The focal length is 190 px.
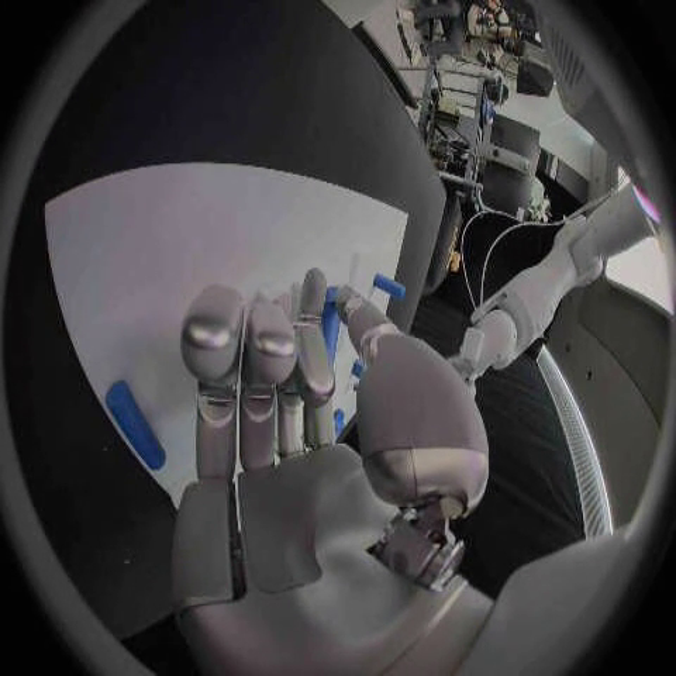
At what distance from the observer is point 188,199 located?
66 millimetres

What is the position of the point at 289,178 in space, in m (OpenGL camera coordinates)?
(-0.028, 0.084, -0.106)

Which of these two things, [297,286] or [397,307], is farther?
[397,307]

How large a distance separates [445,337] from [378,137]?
2015mm

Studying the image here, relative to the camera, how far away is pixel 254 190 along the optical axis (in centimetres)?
9.2

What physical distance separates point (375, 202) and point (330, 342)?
0.140 meters

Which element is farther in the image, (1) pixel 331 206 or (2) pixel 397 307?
(2) pixel 397 307

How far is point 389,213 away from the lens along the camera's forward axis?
0.750ft

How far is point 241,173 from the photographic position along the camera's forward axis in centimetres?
8.2

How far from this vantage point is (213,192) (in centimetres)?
7.5

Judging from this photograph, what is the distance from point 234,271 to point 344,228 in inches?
4.26

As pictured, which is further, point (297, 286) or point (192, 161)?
point (297, 286)

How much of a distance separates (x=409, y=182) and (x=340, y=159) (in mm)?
183

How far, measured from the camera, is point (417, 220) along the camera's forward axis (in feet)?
1.128

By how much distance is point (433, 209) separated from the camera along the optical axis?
420mm

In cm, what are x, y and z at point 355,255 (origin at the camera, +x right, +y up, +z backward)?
(2.5, 7.2, -19.9)

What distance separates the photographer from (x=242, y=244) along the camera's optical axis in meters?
0.100
